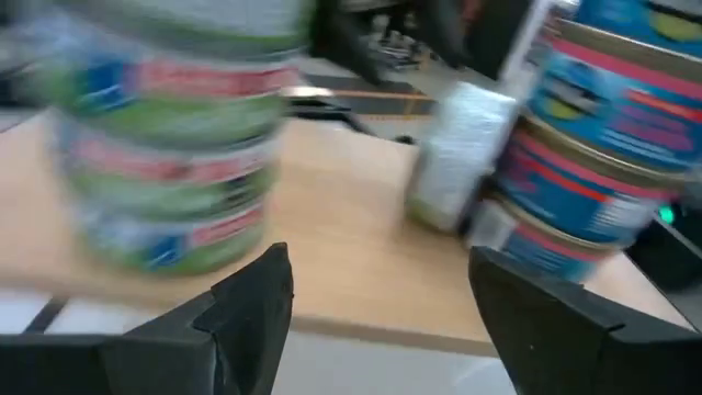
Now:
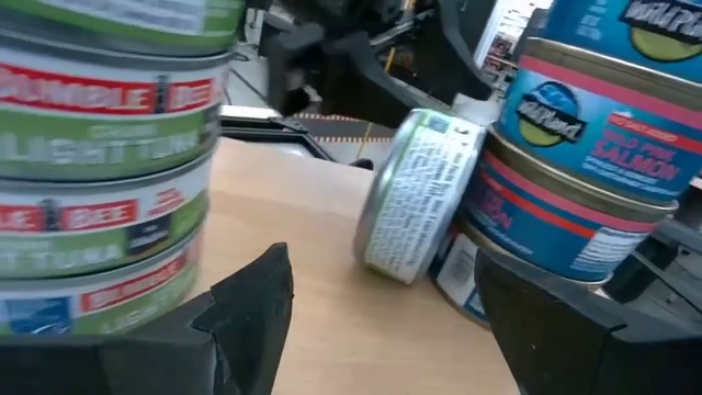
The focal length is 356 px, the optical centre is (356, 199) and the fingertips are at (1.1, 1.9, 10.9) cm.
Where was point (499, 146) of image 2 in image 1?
[528, 121]
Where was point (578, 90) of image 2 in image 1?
[602, 70]
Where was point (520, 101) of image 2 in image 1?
[549, 80]
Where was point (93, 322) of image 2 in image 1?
[201, 252]
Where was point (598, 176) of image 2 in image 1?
[616, 147]
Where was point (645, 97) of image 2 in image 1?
[664, 76]
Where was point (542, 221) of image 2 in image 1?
[564, 188]
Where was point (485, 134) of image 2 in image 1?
[518, 110]
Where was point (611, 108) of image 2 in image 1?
[632, 86]
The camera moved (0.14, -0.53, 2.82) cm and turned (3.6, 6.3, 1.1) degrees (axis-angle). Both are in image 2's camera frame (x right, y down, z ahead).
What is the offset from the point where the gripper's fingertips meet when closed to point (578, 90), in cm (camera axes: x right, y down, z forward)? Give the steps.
Match in image 1: (602, 70)
Lens distortion: small
Corrected for the turn = (602, 70) rotated by (-3.6, -6.3, -1.1) degrees = (542, 98)
Shift in x = 542 − 578 = -36 px
Pixels from centre = 542 − 356 = 186 px
Depth = (focal length × move right − pixels from centre × move ahead) ÷ shift = (356 × 0.14 − 186 × 2.82) ÷ (-36) = (49.84 − 524.52) ÷ (-36) = -474.68 ÷ (-36) = 13.2 cm
Right of the camera = (x − centre x) × depth ÷ focal length = (578 − 356) × 13.2 ÷ 356 = 8.2 cm
Down from the camera = (y − centre y) × depth ÷ focal length = (90 − 199) × 13.2 ÷ 356 = -4.0 cm
Offset = (right, down, depth) − fingertips = (8.2, -4.0, 13.2) − (1.1, 1.9, 10.9) = (7.1, -5.9, 2.3) cm
Would the fingertips close on that exact spot? no
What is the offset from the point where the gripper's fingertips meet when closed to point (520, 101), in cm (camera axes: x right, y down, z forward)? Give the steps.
Match in image 1: (549, 80)
Lens distortion: small
Corrected for the turn = (549, 80) rotated by (-3.6, -6.3, -1.1) degrees = (496, 107)
Shift in x = 496 − 520 = -24 px
Pixels from centre = 496 − 356 = 140 px
Depth = (focal length × move right − pixels from centre × move ahead) ÷ shift = (356 × 0.14 − 140 × 2.82) ÷ (-24) = (49.84 − 394.8) ÷ (-24) = -344.96 ÷ (-24) = 14.4 cm
Right of the camera = (x − centre x) × depth ÷ focal length = (520 − 356) × 14.4 ÷ 356 = 6.6 cm
Down from the camera = (y − centre y) × depth ÷ focal length = (101 − 199) × 14.4 ÷ 356 = -4.0 cm
Offset = (right, down, depth) − fingertips = (6.6, -4.0, 14.4) − (1.1, 1.9, 10.9) = (5.5, -5.9, 3.5) cm
Would the fingertips close on that exact spot? no
